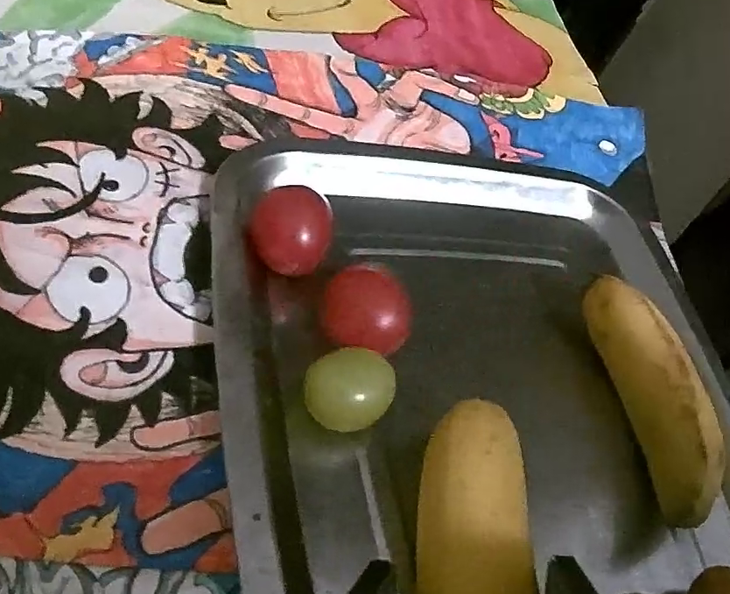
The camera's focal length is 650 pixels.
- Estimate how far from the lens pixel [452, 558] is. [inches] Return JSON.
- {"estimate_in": 6.1}
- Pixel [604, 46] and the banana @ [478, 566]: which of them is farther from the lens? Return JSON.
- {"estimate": "pixel [604, 46]"}
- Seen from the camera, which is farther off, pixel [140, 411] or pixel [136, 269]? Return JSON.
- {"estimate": "pixel [136, 269]"}
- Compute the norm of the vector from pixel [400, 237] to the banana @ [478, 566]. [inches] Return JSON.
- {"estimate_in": 5.8}
